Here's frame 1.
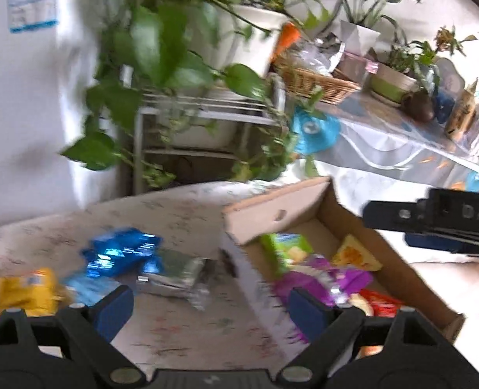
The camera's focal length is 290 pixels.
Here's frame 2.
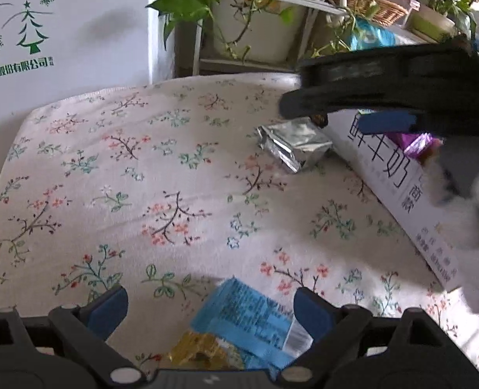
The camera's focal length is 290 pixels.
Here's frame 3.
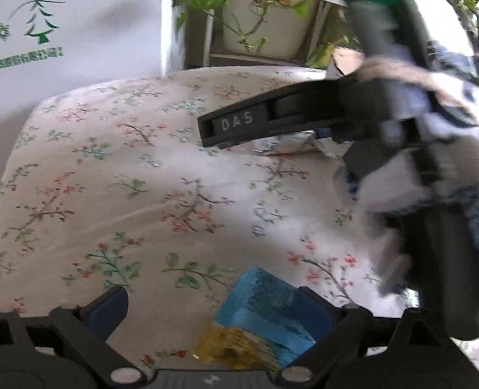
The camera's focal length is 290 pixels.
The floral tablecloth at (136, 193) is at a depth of 8 inches.
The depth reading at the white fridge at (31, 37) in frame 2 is 12 inches.
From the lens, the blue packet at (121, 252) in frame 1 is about 12 inches away.
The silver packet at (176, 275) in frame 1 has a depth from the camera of 12 inches.
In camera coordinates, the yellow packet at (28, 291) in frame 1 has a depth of 10 inches.
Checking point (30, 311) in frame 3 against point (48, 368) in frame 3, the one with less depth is point (48, 368) in frame 3.
